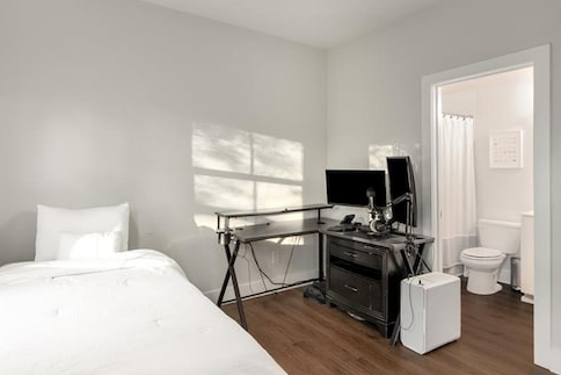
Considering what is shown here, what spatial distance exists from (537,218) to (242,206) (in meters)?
2.43

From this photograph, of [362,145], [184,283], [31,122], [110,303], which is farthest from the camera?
[362,145]

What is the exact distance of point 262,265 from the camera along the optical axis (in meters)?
3.85

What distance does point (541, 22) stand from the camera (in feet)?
8.01

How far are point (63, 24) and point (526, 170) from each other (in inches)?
191

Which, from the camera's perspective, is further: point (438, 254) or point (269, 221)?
point (269, 221)

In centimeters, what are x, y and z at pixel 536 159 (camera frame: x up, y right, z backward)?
(20, 175, -251)

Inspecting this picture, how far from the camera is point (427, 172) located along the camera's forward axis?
320 centimetres

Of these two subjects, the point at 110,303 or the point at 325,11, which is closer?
the point at 110,303

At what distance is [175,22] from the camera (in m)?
3.16

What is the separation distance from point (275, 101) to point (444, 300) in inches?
97.3

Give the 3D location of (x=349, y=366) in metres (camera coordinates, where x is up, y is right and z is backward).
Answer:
(-1.20, 0.46, -2.47)

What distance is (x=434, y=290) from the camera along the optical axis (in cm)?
266

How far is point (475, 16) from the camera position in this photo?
2.80 meters

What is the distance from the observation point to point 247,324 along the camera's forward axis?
306 centimetres

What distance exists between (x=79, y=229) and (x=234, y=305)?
5.31 feet

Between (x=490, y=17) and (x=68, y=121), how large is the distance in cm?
334

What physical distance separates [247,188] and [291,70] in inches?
57.1

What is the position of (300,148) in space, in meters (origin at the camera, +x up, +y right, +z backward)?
(0.46, 0.23, -4.10)

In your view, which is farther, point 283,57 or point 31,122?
point 283,57

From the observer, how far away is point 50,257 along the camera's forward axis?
7.85ft

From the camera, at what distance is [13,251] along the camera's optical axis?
2.52m

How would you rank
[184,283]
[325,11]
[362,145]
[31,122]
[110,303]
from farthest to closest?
[362,145] → [325,11] → [31,122] → [184,283] → [110,303]
